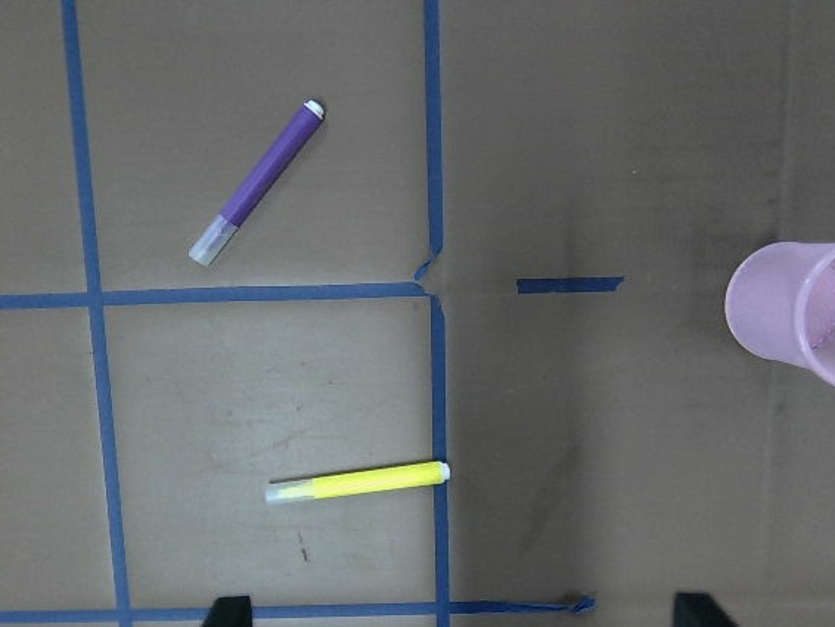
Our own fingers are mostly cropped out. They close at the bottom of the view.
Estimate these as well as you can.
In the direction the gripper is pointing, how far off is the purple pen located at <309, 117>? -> Approximately 31.1 cm.
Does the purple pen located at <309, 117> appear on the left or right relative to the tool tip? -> Confirmed: left.
